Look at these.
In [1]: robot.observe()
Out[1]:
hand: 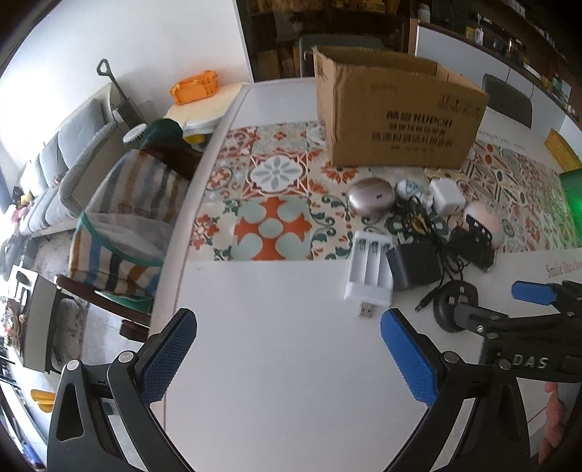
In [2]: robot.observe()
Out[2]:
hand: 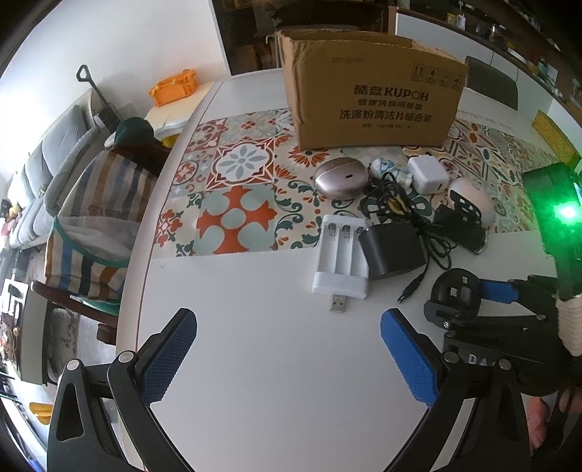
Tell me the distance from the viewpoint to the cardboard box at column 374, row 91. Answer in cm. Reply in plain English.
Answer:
Seen from the camera, the cardboard box at column 374, row 91 lies at a depth of 19.5 cm.
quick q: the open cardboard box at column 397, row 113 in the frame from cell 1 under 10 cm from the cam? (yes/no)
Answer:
No
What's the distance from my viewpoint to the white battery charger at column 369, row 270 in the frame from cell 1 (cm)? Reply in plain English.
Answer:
The camera sees the white battery charger at column 369, row 270 in the frame from cell 1 at a depth of 21.8 cm.
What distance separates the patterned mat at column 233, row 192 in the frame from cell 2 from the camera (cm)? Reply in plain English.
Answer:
From where the picture was taken, the patterned mat at column 233, row 192 in the frame from cell 2 is about 25.9 cm away.
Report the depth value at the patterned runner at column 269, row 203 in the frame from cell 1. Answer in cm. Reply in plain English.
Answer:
The depth at the patterned runner at column 269, row 203 in the frame from cell 1 is 28.2 cm.
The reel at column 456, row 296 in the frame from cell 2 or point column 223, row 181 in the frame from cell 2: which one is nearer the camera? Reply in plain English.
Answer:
Depth-wise, of the reel at column 456, row 296 in the frame from cell 2 and point column 223, row 181 in the frame from cell 2, the nearer is the reel at column 456, row 296 in the frame from cell 2.
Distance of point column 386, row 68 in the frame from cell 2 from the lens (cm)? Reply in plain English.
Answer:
From the lens, point column 386, row 68 in the frame from cell 2 is about 16.6 cm away.
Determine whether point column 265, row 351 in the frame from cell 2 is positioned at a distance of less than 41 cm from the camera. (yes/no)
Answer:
Yes
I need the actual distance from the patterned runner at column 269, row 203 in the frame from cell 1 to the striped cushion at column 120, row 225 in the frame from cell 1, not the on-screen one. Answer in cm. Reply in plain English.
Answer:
The segment joining the patterned runner at column 269, row 203 in the frame from cell 1 and the striped cushion at column 120, row 225 in the frame from cell 1 has a length of 22.9 cm.
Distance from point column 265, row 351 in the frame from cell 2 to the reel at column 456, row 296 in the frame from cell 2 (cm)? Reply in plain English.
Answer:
The distance from the reel at column 456, row 296 in the frame from cell 2 to point column 265, row 351 in the frame from cell 2 is 16.9 cm.
